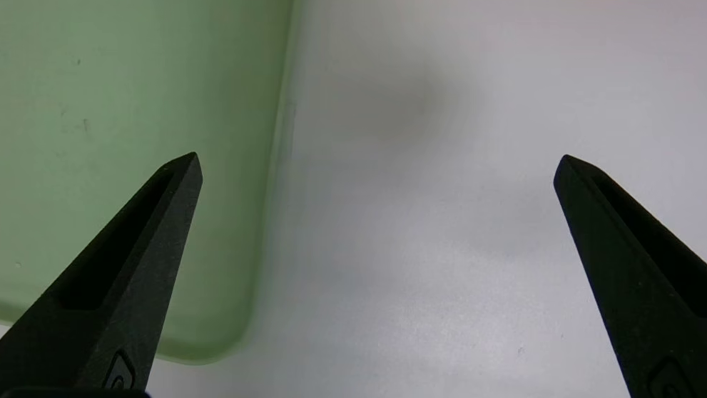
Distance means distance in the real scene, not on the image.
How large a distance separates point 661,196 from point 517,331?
0.096 metres

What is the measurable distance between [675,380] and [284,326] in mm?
197

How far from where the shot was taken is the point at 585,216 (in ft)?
0.346

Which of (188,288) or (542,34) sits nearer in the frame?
(542,34)

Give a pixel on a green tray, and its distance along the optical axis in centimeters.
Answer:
(55, 87), 24.1 centimeters

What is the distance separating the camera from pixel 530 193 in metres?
0.232

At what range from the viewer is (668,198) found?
22.8 cm

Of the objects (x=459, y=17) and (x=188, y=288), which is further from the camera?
(x=188, y=288)

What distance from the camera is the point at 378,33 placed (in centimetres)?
22.9

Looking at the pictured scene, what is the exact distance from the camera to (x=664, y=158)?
0.227 meters

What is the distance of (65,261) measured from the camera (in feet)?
0.820

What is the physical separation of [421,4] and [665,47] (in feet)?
0.384

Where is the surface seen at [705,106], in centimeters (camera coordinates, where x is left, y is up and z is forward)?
(-16.7, 4.4, 22.4)

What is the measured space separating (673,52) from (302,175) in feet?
0.616

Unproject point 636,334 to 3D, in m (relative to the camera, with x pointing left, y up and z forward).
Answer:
(-0.051, -0.025, 0.086)

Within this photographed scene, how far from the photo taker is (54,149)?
0.244m

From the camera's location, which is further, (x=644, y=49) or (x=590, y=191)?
(x=644, y=49)

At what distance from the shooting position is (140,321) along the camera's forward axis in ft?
0.267
